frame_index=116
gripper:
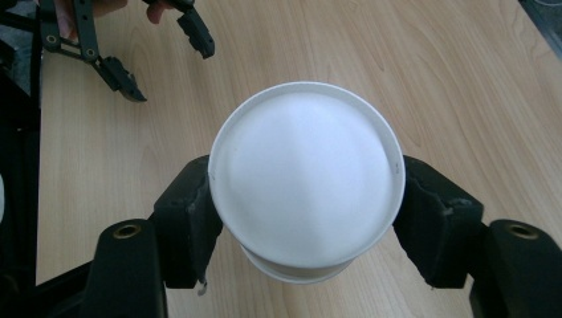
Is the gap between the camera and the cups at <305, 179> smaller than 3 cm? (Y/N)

N

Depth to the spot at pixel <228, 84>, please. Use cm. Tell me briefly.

I'd estimate 34.2 cm.

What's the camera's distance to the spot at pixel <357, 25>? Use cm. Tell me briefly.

Around 35.7 cm.

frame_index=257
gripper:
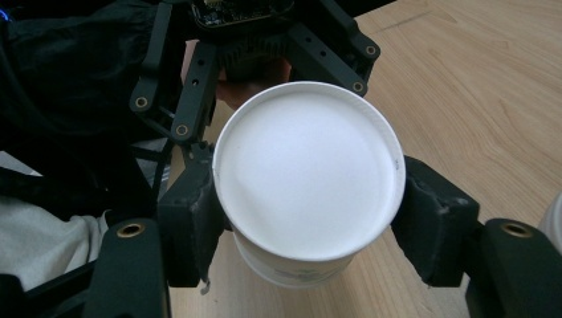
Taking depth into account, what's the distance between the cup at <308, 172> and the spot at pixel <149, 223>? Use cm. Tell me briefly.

Roughly 4.4 cm in a straight line.

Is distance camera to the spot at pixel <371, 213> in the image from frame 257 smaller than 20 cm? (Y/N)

Y

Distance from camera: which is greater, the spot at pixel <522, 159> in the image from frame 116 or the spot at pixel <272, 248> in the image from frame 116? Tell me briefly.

The spot at pixel <522, 159> in the image from frame 116 is the farther one.

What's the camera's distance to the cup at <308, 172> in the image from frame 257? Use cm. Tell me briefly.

I'd estimate 8.4 cm.

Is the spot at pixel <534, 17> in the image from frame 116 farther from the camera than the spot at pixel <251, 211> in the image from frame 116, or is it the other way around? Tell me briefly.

I'd go with the spot at pixel <534, 17> in the image from frame 116.

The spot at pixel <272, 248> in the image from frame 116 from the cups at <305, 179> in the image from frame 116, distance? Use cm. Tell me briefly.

About 2.1 cm apart.

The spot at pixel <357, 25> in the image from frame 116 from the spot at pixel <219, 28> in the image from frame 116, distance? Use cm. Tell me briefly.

About 17.4 cm, straight-line.

